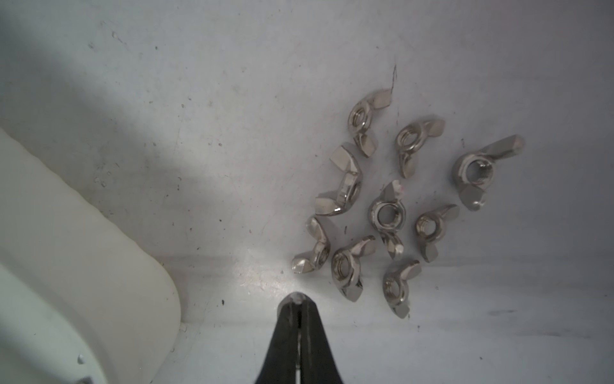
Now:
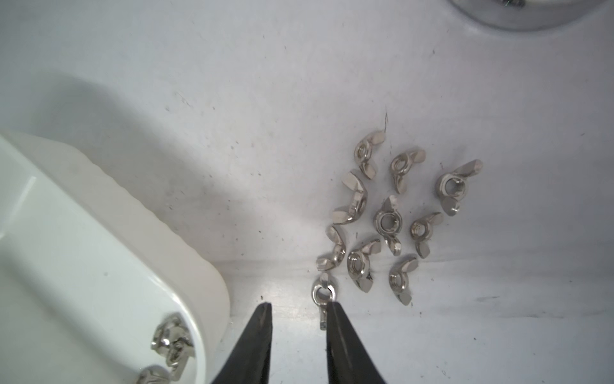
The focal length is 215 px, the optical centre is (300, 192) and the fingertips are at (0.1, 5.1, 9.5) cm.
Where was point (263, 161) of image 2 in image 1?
[225, 127]
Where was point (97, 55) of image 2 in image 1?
out of view
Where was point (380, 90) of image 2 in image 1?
[389, 31]
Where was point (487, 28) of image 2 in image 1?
out of view
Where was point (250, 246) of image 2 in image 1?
[208, 239]
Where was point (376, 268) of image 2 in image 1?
[367, 271]
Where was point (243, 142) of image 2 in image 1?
[198, 99]
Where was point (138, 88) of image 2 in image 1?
[50, 14]
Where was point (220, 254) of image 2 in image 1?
[170, 247]
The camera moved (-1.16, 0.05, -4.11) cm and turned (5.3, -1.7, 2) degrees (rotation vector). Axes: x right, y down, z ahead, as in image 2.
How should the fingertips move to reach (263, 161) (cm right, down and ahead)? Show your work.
In image 1: (225, 127)
Lens distortion: small
With the camera's turn undone = (225, 127) rotated by (-5.3, 1.7, -2) degrees = (232, 151)
Parallax in x = 232 - 263 = -31 px
Pixels from centre = 232 - 300 = -68 px
Depth = (focal length * move right - pixels from centre * move ahead) / parallax = (215 * (-1.16) - (-68) * (-4.11)) / (-31) = (-249.4 - 279.48) / (-31) = -528.88 / (-31) = 17.1 cm
Right of the camera ~ -3.0 cm
Down from the camera ~ -2.2 cm
From the fingertips = (right, down, depth) - fingertips = (-3.0, -2.2, 17.1) - (0.1, 5.1, 9.5) = (-3.1, -7.3, 7.6) cm
Between the fingers? no
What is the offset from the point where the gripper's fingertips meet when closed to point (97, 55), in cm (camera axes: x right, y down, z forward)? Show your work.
In image 1: out of view, so can't triangulate
Depth by eye ~ 18.1 cm
Right of the camera ~ -17.2 cm
Down from the camera ~ -10.7 cm
From the fingertips = (right, down, depth) - fingertips = (-17.2, -10.7, 18.1) - (0.1, 5.1, 9.5) = (-17.3, -15.8, 8.6) cm
Between the fingers? no
